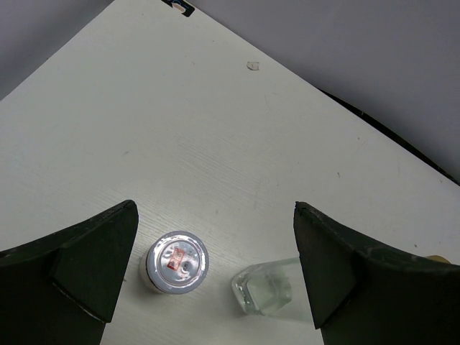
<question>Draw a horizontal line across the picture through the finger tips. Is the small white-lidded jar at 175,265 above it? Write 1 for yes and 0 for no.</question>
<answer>0</answer>
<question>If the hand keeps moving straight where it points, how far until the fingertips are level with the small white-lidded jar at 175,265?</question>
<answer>2.4 centimetres</answer>
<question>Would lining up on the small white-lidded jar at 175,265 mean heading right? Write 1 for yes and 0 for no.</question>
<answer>0</answer>
